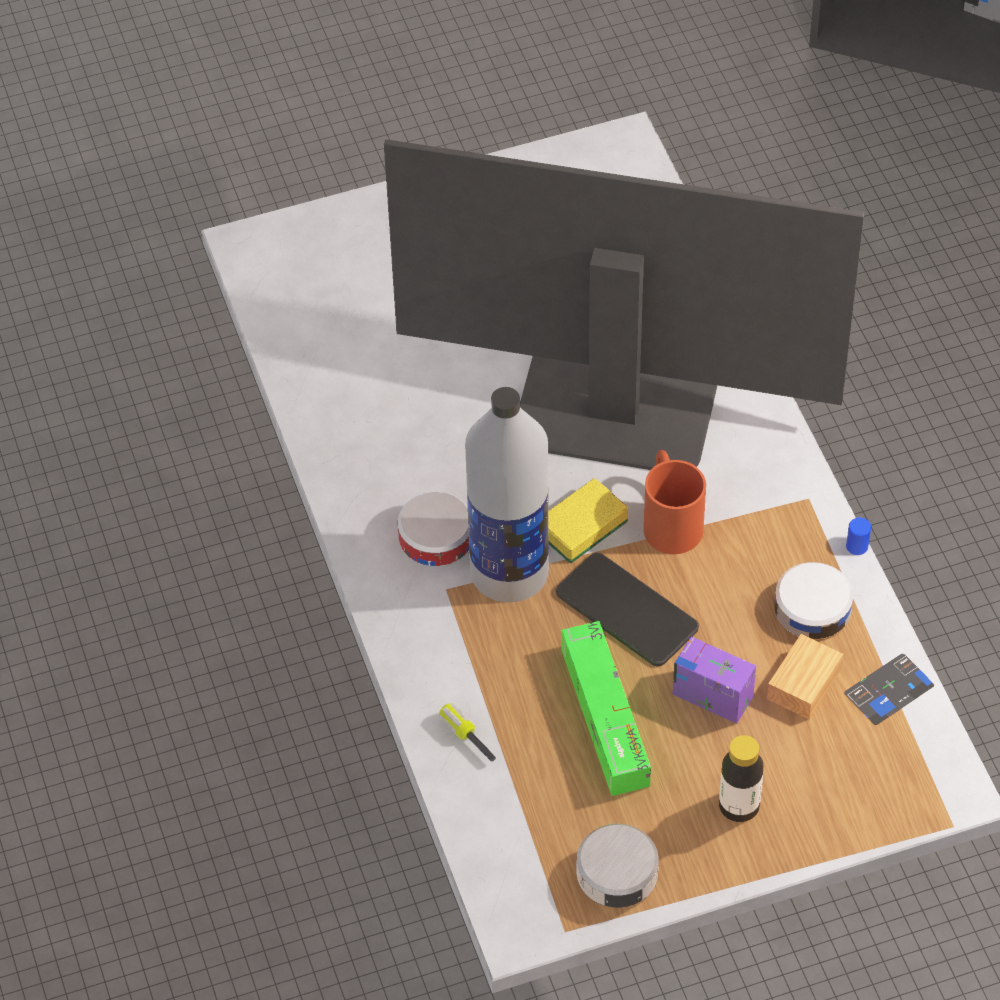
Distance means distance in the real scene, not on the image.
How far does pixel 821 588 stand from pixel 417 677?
0.455 meters

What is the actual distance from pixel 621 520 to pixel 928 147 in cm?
169.8

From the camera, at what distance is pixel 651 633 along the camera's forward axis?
3.421 meters

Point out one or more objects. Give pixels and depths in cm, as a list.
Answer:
- block [805,676]: 335.7 cm
- phone [627,609]: 344.1 cm

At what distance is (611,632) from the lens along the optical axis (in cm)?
342.4

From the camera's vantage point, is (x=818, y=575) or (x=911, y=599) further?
(x=911, y=599)

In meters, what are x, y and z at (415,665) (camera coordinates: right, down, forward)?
(-0.093, 0.182, 3.411)

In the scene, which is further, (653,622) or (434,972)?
(434,972)

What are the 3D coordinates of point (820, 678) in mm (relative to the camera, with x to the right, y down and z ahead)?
(346, 193, 3355)

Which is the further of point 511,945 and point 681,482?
point 681,482

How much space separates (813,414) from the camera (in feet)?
15.361

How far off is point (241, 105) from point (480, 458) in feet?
6.385

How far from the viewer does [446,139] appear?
502.8 cm

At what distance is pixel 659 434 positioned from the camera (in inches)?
141.06

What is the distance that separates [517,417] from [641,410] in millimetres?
387

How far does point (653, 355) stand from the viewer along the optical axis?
3.525m

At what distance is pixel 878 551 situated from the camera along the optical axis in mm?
4530

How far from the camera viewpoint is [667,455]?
348.4 centimetres
